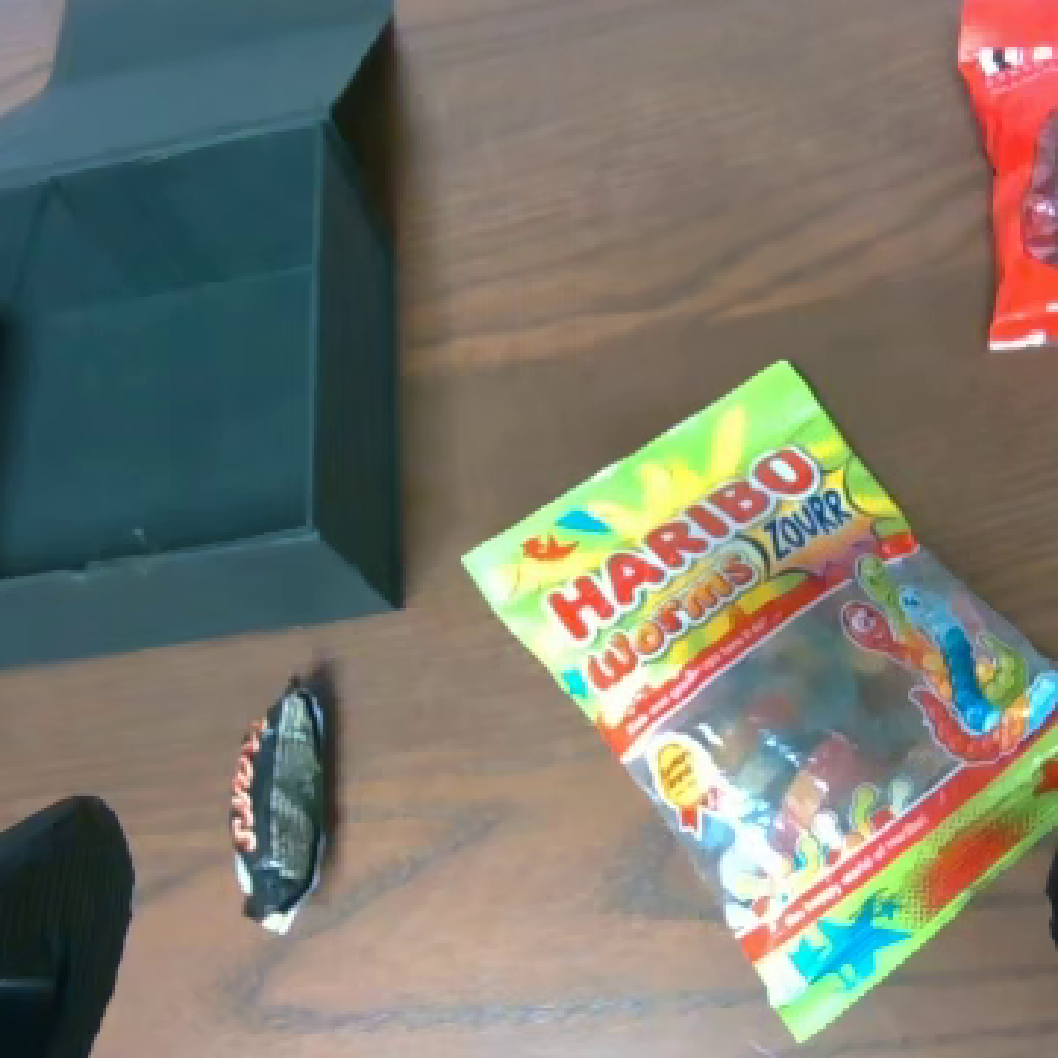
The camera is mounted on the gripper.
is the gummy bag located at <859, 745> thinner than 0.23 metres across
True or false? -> true
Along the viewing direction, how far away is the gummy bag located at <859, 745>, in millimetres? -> 292 millimetres
